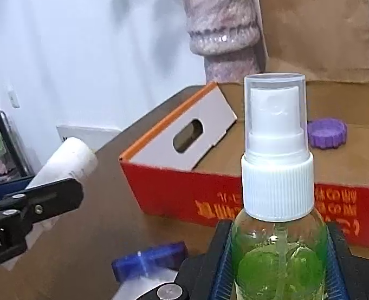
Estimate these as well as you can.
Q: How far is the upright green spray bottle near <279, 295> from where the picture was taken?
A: In this image, the depth of the upright green spray bottle near <279, 295> is roughly 3.6 in.
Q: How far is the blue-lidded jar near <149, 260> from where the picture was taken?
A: In this image, the depth of the blue-lidded jar near <149, 260> is roughly 9.4 in.
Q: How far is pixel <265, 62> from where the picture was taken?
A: In this image, the depth of pixel <265, 62> is roughly 25.0 in.
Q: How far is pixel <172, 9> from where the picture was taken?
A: In this image, the depth of pixel <172, 9> is roughly 28.3 in.
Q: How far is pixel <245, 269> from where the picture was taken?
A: In this image, the depth of pixel <245, 269> is roughly 3.9 in.
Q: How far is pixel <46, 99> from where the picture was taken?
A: In this image, the depth of pixel <46, 99> is roughly 49.7 in.
